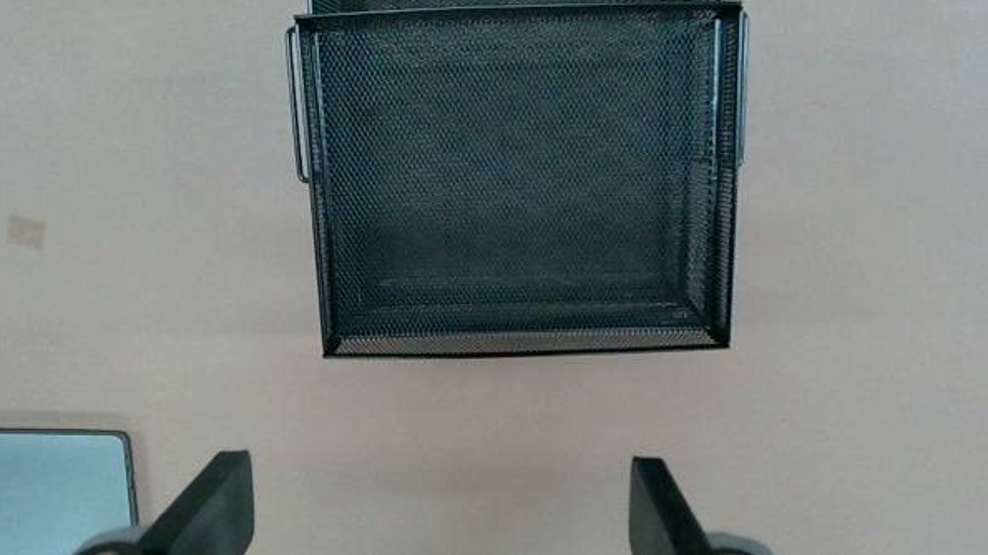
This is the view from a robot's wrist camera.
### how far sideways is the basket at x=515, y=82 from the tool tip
3 centimeters to the right.

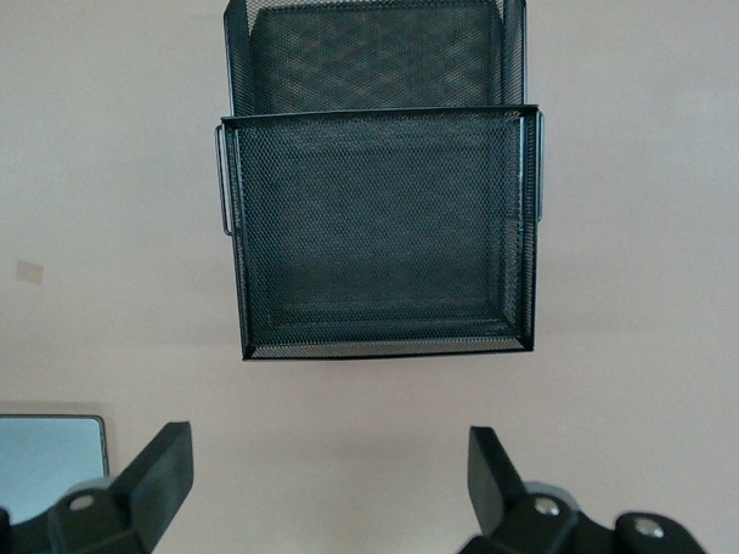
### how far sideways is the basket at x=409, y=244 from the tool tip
6 centimeters to the right.

